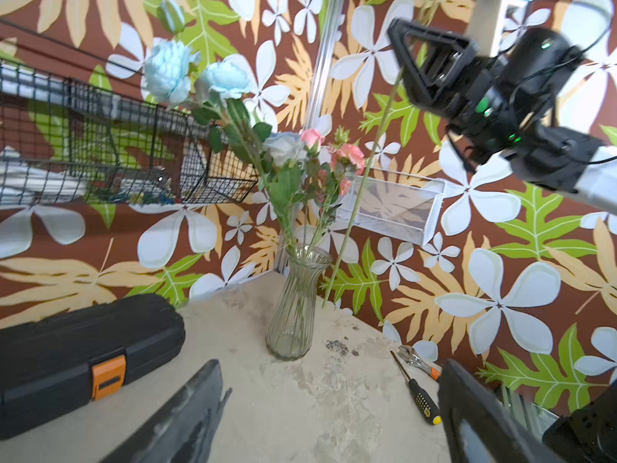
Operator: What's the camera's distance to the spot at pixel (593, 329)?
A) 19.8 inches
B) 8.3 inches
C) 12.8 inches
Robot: A) 19.8 inches
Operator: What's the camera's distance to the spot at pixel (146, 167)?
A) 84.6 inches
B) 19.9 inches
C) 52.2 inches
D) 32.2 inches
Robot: B) 19.9 inches
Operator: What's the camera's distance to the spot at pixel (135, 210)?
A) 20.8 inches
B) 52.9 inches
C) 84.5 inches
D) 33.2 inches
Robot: A) 20.8 inches
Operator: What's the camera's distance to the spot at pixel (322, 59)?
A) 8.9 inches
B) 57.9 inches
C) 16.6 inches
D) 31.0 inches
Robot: D) 31.0 inches
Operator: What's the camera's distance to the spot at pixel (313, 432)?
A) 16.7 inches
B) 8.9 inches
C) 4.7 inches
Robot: A) 16.7 inches
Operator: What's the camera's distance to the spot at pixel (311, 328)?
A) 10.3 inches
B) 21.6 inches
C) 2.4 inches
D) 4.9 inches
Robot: B) 21.6 inches
